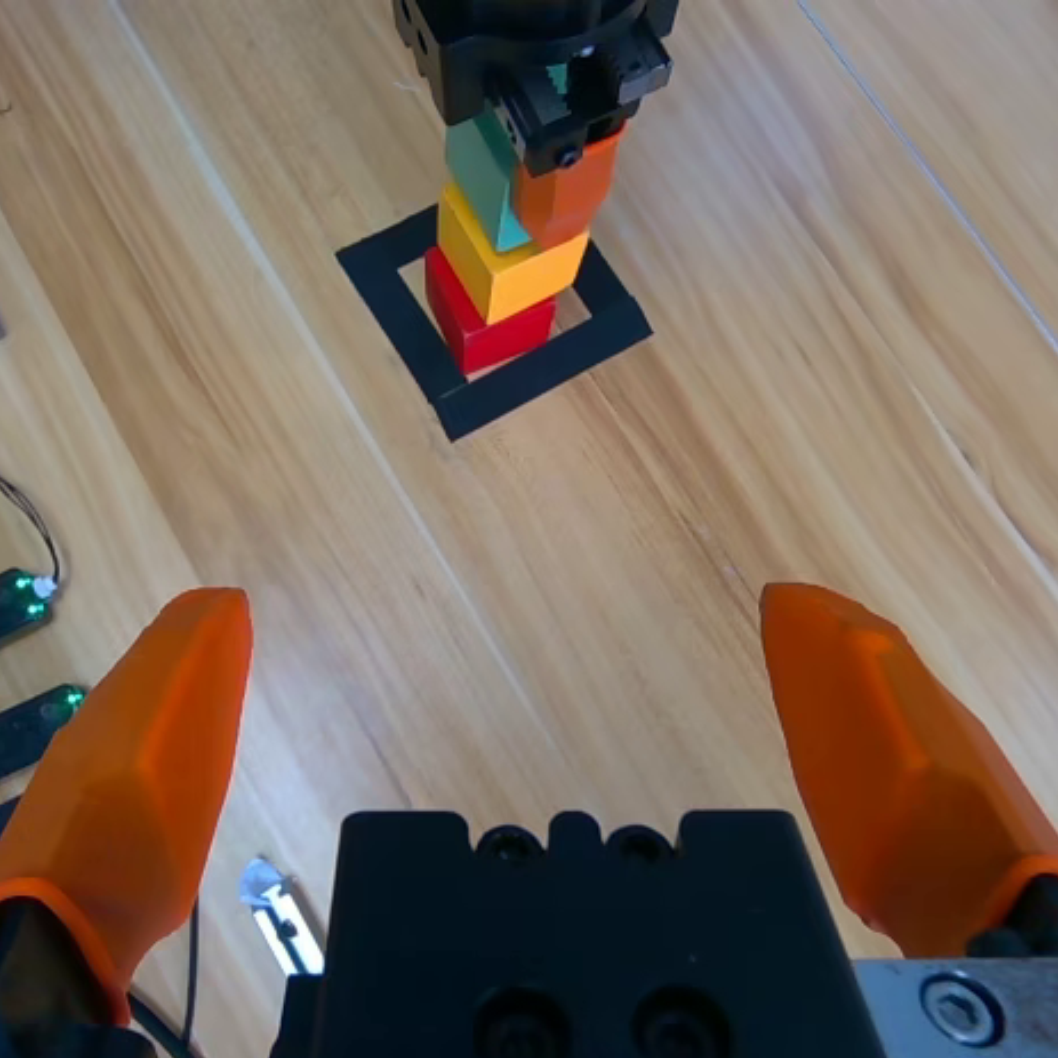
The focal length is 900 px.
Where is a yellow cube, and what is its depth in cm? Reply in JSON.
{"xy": [506, 284], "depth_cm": 31.9}
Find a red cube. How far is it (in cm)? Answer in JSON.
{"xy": [481, 343], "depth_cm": 36.4}
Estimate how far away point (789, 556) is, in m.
0.376
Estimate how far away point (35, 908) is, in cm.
8.3
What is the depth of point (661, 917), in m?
0.073
